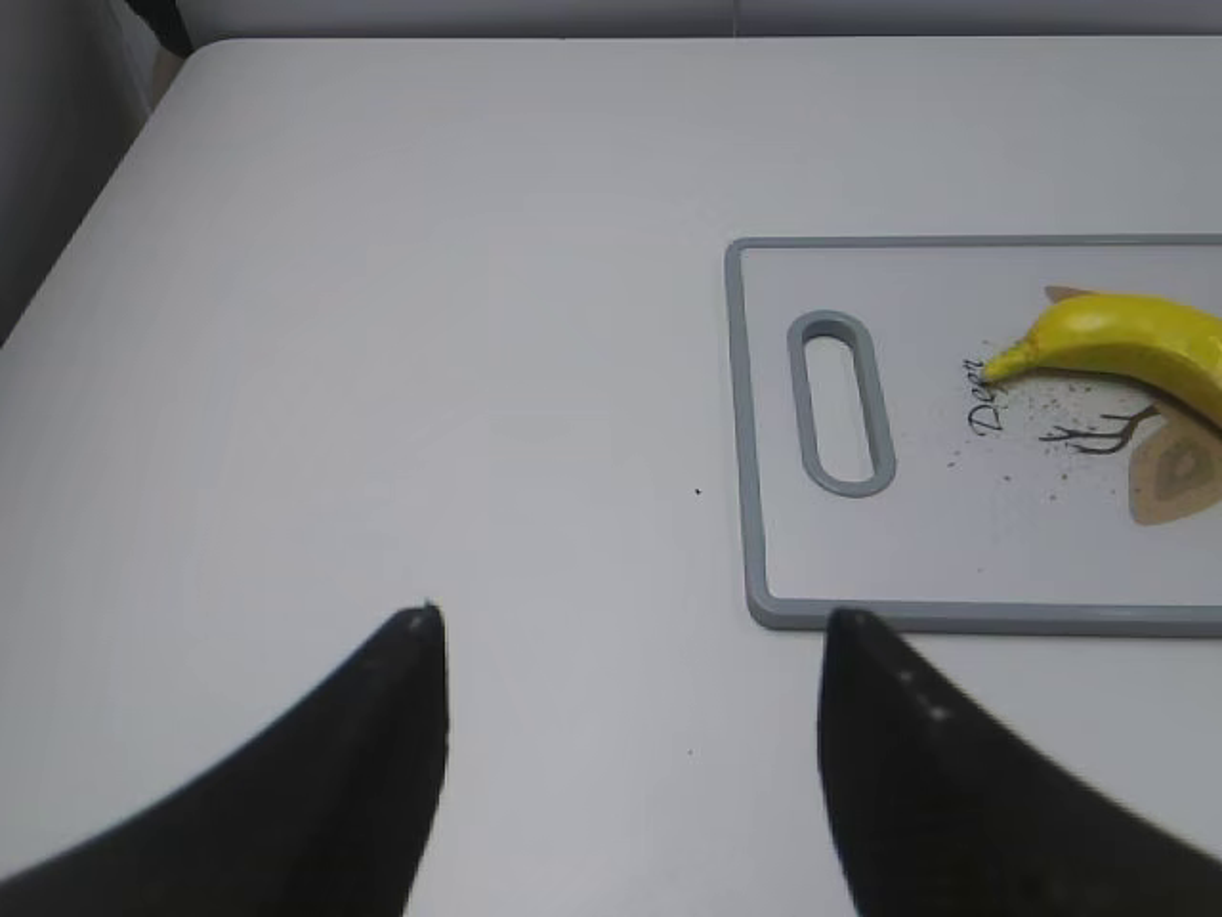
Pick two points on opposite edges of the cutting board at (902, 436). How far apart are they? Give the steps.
Physical size ≈ 17.9 cm
Endpoints: (737, 436), (1150, 436)
Size in the image = 1150 − 737 = 413 px
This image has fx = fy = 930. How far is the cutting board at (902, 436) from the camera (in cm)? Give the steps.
Depth = focal length × physical size ÷ size in the image = 930 × 17.9 ÷ 413 = 40.3 cm
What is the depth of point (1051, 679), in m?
0.352
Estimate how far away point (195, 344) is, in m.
0.474
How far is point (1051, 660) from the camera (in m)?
0.357
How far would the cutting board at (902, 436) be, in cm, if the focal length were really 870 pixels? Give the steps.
Depth = focal length × physical size ÷ size in the image = 870 × 17.9 ÷ 413 = 37.7 cm
